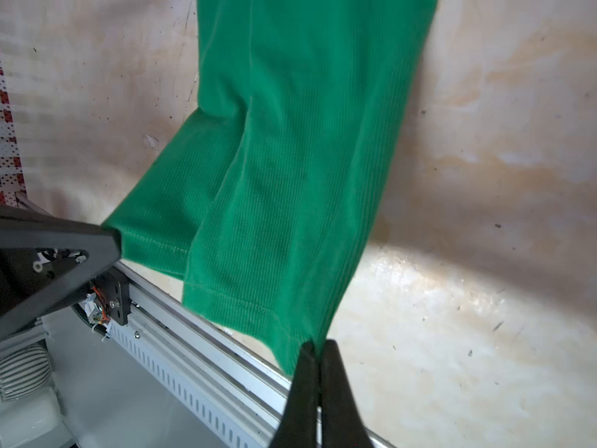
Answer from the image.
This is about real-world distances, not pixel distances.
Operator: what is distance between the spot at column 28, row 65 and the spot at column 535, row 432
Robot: It comes to 0.65 m.
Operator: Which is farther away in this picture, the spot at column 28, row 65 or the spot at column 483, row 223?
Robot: My answer is the spot at column 28, row 65.
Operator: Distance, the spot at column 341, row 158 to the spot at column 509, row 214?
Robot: Roughly 0.08 m.
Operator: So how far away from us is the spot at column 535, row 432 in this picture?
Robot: Roughly 0.12 m from the viewpoint.
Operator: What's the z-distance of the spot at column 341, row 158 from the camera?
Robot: Depth: 0.13 m.
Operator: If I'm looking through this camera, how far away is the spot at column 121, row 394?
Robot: It's about 0.44 m away.
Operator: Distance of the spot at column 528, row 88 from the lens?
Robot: Approximately 0.10 m.
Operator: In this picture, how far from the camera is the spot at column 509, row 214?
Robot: It's about 0.11 m away.
